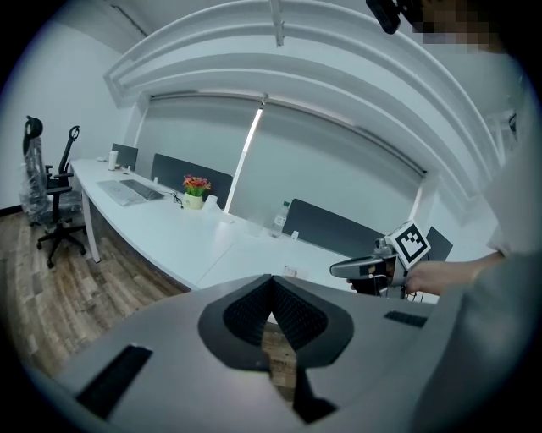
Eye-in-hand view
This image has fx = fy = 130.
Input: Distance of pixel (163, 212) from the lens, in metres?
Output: 0.518 metres
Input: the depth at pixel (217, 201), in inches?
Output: 32.0 inches
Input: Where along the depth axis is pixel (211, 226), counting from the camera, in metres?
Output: 0.595 metres
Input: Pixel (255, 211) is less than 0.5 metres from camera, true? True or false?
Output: False
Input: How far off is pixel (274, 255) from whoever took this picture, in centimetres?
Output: 54.3 centimetres
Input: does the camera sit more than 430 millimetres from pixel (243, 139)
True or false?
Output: True
